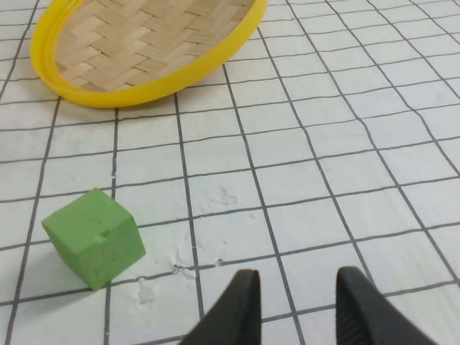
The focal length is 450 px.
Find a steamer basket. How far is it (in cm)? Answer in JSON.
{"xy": [121, 51], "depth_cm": 40.3}
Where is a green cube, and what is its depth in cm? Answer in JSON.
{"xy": [90, 228], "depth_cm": 23.2}
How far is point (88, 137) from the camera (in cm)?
34.4
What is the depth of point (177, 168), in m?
0.321
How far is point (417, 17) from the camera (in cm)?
51.4
